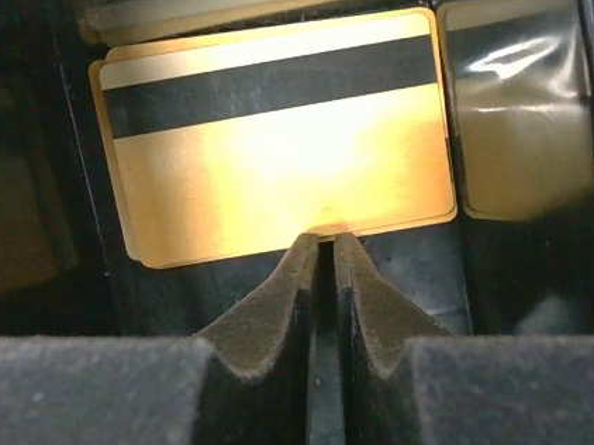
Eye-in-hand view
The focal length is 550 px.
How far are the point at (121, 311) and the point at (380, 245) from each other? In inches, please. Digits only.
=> 2.8
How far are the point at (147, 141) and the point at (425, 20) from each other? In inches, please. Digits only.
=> 3.1
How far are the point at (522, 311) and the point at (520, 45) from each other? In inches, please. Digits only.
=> 2.3
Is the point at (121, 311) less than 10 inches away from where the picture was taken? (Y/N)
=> Y.
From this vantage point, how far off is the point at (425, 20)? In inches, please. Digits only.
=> 5.5
